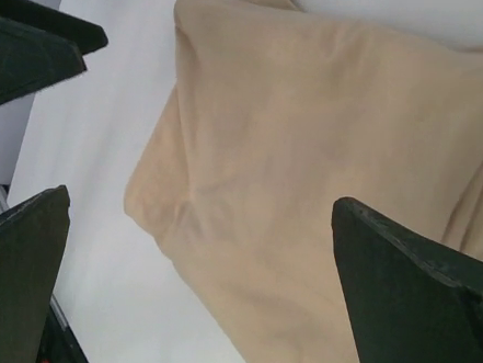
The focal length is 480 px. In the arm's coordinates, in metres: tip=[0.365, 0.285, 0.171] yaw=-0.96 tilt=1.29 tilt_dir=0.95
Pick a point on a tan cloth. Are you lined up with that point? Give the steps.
Tan cloth: pixel (329, 109)
Going straight down, the gripper lands at: (420, 230)
Offset right in the picture ≈ -0.036 m
Offset up in the picture ≈ 0.070 m
Picture right, in the arm's axes = (cos(yaw), sin(yaw)) = (cos(-0.96), sin(-0.96)) = (0.574, -0.819)
Picture up, in the arm's axes = (-sin(yaw), cos(yaw)) = (0.819, 0.574)
Move = offset right · picture right + offset up · picture up = -0.036 · (0.574, -0.819) + 0.070 · (0.819, 0.574) = (0.037, 0.070) m
Goal = tip + move = (0.365, 0.285) + (0.037, 0.070) = (0.402, 0.355) m
Distance to move = √(0.037² + 0.070²) = 0.079 m
Lined up (within 0.02 m)? 0.079 ≥ 0.02, so no
